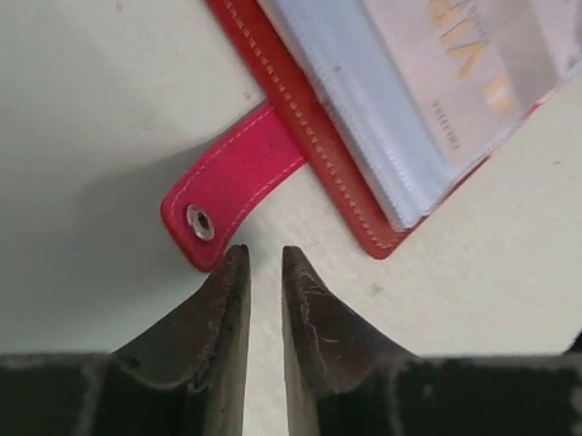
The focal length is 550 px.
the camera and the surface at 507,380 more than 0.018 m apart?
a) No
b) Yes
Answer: b
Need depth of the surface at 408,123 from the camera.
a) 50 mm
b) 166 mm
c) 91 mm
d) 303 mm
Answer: b
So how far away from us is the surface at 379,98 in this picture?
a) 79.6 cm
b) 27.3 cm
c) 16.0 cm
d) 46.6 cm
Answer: c
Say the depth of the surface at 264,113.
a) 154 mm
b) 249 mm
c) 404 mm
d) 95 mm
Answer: a
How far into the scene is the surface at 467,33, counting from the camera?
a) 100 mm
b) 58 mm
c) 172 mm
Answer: c
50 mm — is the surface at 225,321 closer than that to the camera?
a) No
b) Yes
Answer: a
